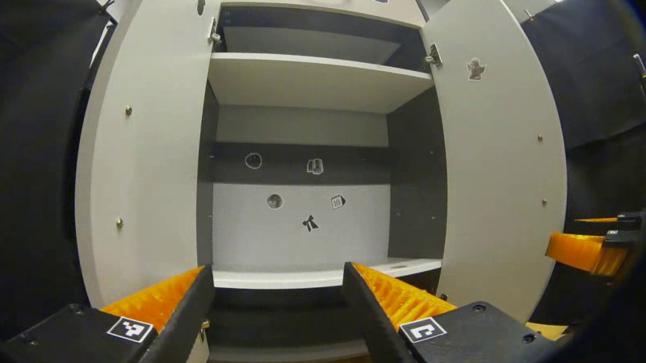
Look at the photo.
**What's the z-distance of pixel (257, 185) from the camera? Tell me briefly.**
60.9 centimeters or so.

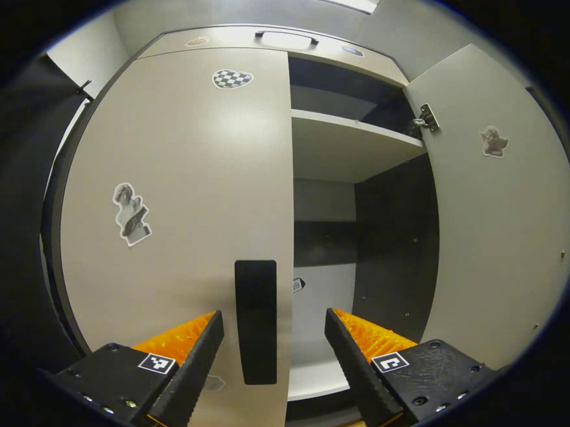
**What's the z-distance of pixel (203, 216) from the camera? Tell me briefly.**
15.3 centimeters or so.

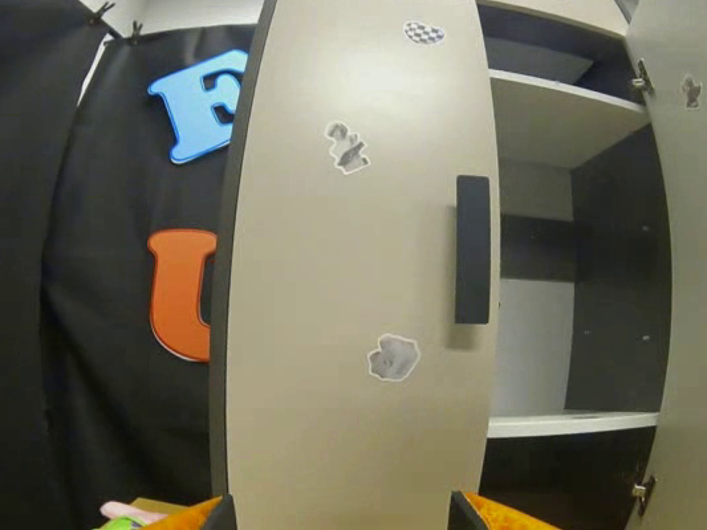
**What's the z-distance of pixel (187, 460) from the camera? Tell me briefly.**
69.2 centimeters or so.

